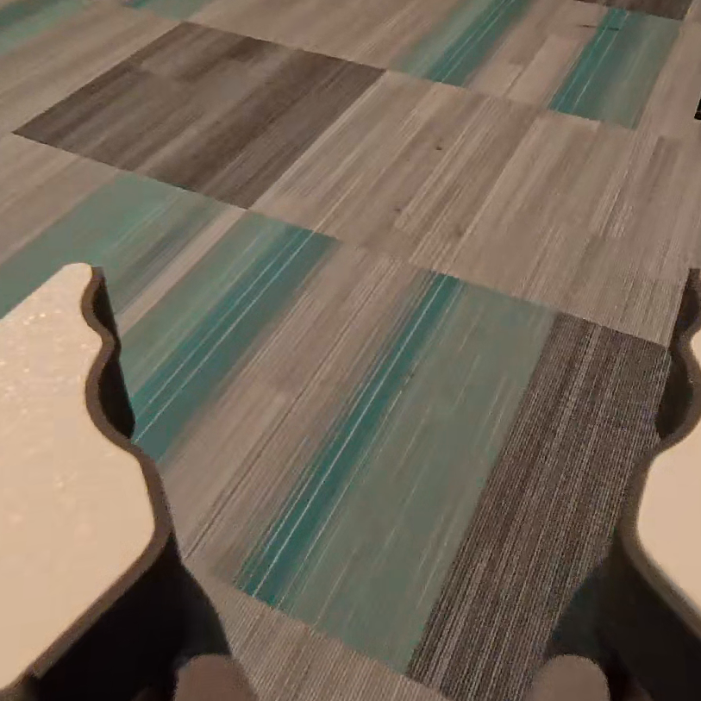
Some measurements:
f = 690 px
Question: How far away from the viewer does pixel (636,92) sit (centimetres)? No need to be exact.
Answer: 232 centimetres

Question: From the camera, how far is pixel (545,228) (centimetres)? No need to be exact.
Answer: 188 centimetres

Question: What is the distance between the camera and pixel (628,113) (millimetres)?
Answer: 2241 millimetres

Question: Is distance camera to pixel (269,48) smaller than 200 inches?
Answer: Yep

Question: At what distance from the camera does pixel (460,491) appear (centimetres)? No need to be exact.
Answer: 139 centimetres

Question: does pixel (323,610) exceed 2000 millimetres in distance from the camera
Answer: Nope

